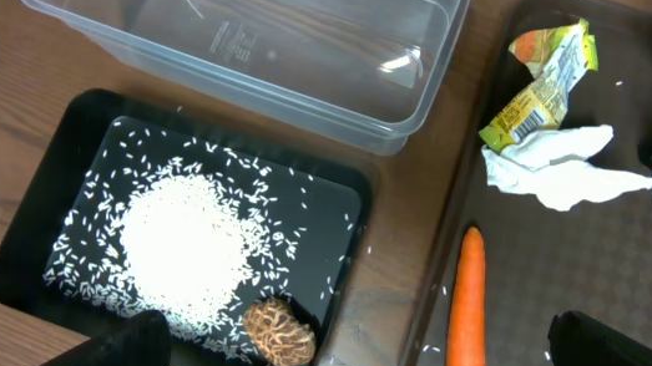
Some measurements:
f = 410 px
If someone blew on the carrot from the side facing the middle of the photo, which way would it drift in the image, right or left?
Answer: Right
Looking at this photo's reflection in a mirror, which side of the picture is the carrot on, left or right?
Answer: Left
